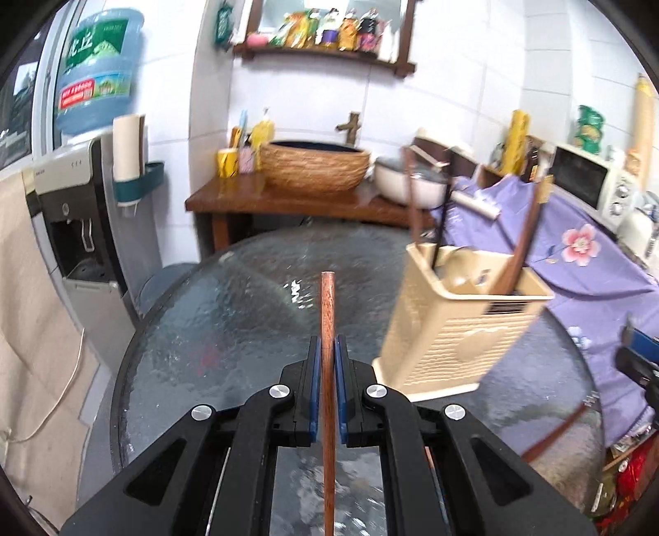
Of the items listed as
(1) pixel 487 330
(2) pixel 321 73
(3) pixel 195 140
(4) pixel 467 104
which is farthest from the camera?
(4) pixel 467 104

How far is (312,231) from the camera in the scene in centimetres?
55.5

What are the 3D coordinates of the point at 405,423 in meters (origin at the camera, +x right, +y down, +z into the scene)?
(0.020, 0.038, 0.055)

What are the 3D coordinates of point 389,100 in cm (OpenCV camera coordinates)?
(27.0, -78.4, 90.2)

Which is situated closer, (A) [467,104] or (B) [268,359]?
(B) [268,359]

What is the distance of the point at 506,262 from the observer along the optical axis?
222 millimetres

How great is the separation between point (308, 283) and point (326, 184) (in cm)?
43.4

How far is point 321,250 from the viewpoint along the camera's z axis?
0.487 metres

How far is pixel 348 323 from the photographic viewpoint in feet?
1.105

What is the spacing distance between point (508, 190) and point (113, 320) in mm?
1624

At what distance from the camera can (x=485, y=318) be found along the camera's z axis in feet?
0.552

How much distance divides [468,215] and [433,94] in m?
0.659

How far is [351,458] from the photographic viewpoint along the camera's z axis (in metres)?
0.189

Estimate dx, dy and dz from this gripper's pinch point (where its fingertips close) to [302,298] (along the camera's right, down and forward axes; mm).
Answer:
(-38, -4, 237)

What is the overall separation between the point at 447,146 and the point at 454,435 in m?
1.039

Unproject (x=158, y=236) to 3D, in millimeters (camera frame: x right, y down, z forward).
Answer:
(-624, -151, 764)

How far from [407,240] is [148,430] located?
1.985 feet

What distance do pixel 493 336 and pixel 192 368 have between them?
0.308 metres

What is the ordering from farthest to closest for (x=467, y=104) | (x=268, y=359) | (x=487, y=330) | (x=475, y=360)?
(x=467, y=104)
(x=268, y=359)
(x=475, y=360)
(x=487, y=330)

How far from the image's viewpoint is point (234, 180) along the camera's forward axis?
0.834m

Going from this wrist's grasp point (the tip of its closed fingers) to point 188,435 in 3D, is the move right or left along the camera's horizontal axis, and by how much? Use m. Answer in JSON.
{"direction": "left", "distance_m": 0.035}

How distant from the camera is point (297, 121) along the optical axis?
93.7cm

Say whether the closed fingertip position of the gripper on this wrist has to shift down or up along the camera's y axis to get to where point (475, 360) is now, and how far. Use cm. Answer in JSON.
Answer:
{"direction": "down", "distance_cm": 4.8}

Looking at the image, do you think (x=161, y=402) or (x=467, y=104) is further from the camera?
(x=467, y=104)

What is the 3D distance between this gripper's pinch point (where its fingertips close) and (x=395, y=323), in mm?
119

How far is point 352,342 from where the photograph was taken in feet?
1.022

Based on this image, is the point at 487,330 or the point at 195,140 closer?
the point at 487,330
